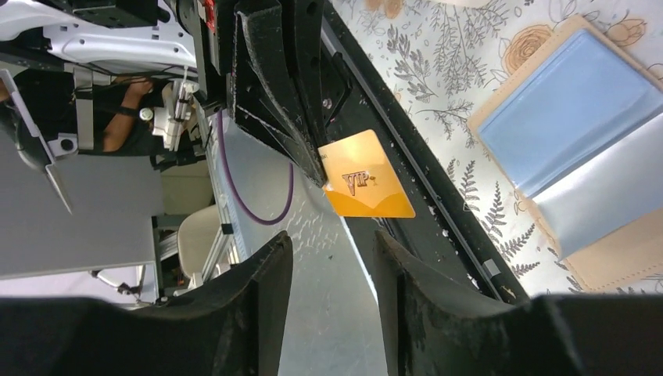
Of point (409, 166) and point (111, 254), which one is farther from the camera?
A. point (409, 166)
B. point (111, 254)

B. point (111, 254)

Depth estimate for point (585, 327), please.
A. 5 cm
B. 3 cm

B. 3 cm

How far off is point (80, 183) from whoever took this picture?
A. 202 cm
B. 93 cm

A. 202 cm

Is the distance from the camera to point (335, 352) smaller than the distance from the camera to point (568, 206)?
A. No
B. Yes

A. No

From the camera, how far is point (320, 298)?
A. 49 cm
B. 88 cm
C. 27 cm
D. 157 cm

A. 49 cm

